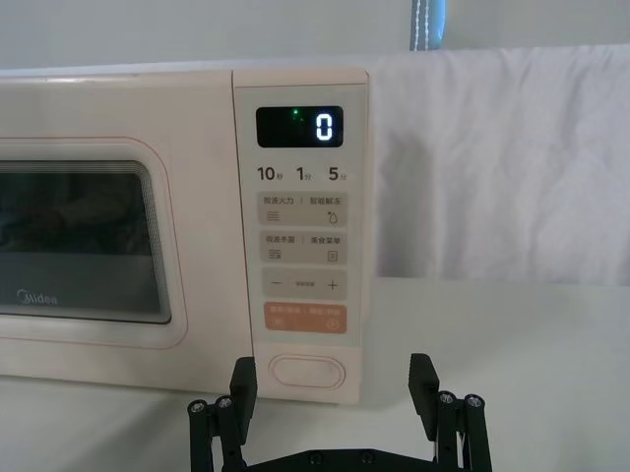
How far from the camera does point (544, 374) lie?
35.2 centimetres

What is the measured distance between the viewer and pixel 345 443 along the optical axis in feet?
0.925

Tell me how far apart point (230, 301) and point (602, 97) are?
56.9 cm

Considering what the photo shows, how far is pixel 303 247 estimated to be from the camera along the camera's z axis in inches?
10.26

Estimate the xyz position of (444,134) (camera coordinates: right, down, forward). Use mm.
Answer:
(192, -154, 570)

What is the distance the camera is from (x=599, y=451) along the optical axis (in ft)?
0.900

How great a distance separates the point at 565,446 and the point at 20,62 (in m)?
1.067

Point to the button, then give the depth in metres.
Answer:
[307,370], 0.294 metres

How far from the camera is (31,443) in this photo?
28.3 cm

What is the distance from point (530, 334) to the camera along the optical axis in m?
0.412

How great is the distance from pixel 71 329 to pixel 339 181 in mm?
251

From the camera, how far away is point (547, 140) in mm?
553

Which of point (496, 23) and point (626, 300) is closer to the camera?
point (626, 300)

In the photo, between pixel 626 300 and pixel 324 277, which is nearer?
pixel 324 277

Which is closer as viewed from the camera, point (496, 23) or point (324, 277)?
point (324, 277)

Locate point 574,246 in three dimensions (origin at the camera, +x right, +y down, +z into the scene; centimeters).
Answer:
(40.3, 1.3, 59.5)

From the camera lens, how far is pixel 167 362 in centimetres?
31.0

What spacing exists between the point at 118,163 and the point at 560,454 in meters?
0.369
